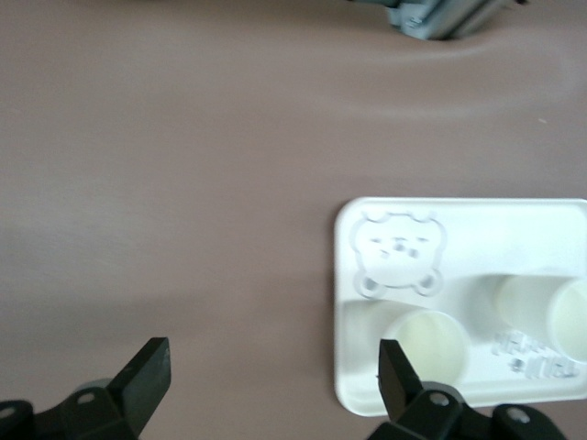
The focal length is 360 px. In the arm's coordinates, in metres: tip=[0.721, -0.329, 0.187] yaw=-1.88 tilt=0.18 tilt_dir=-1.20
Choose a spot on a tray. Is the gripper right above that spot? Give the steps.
Tray: at (455, 247)
Where the gripper would land: (259, 292)
Gap right in the picture ≈ 0.209 m
Gap up in the picture ≈ 0.039 m
Picture right, in the arm's axes = (cos(yaw), sin(yaw)) = (cos(-1.88), sin(-1.88)) = (-0.304, -0.953)
Picture up, in the arm's axes = (-sin(yaw), cos(yaw)) = (0.953, -0.304)
Move = gap right × picture right + gap up × picture up = 0.209 × (-0.304, -0.953) + 0.039 × (0.953, -0.304) = (-0.026, -0.211) m
New position = tip + move = (0.721, -0.329) + (-0.026, -0.211) = (0.695, -0.540) m
Length of the move = √((-0.026)² + (-0.211)²) = 0.213 m
Lined up (within 0.02 m)? 0.213 ≥ 0.02, so no
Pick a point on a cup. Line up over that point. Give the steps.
Cup: at (543, 306)
Where the gripper would land: (259, 292)
Gap right in the picture ≈ 0.252 m
Gap up in the picture ≈ -0.014 m
Picture right, in the arm's axes = (cos(yaw), sin(yaw)) = (cos(-1.88), sin(-1.88)) = (-0.304, -0.953)
Picture up, in the arm's axes = (-sin(yaw), cos(yaw)) = (0.953, -0.304)
Move = gap right × picture right + gap up × picture up = 0.252 × (-0.304, -0.953) + (-0.014) × (0.953, -0.304) = (-0.090, -0.236) m
New position = tip + move = (0.721, -0.329) + (-0.090, -0.236) = (0.631, -0.565) m
Length of the move = √((-0.090)² + (-0.236)²) = 0.253 m
Lined up already (within 0.02 m)? 0.253 ≥ 0.02, so no
